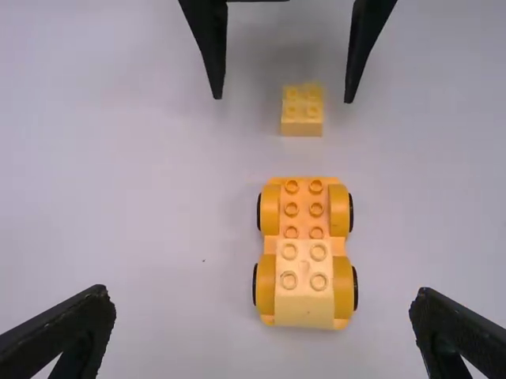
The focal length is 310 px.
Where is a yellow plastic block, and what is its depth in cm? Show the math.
Position in the image: (303, 100)
Endpoints: (302, 85), (302, 136)
Span in pixels = 136 - 85 = 51 px
Actual span: about 3.9 cm
Distance from the camera = focal length * actual span / span in pixels = 310 * 3.9 / 51 = 23.7 cm
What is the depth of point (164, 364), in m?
0.196
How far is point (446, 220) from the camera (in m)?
0.207
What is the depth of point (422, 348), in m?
0.090
